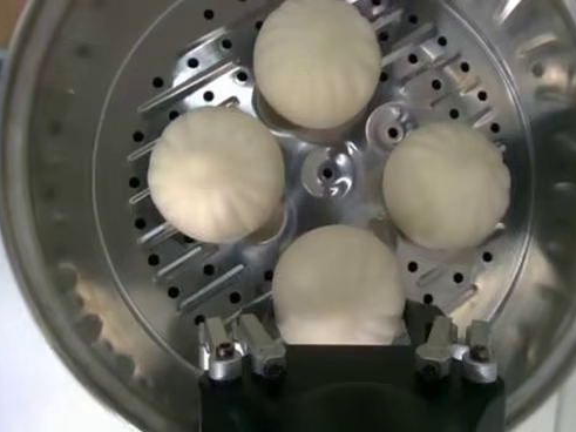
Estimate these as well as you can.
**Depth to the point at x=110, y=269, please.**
The depth is 23.7 centimetres.

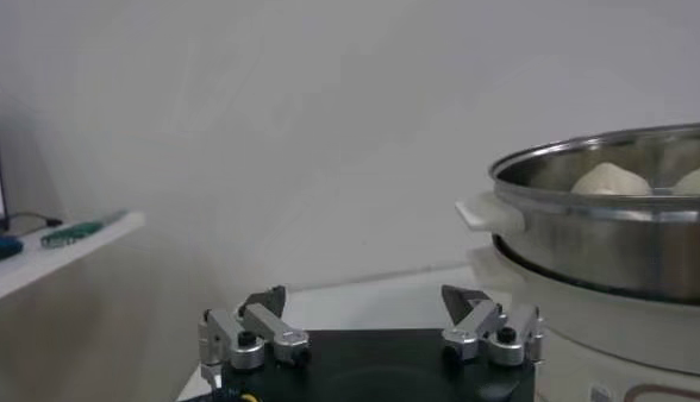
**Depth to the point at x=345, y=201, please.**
The depth is 68.8 centimetres.

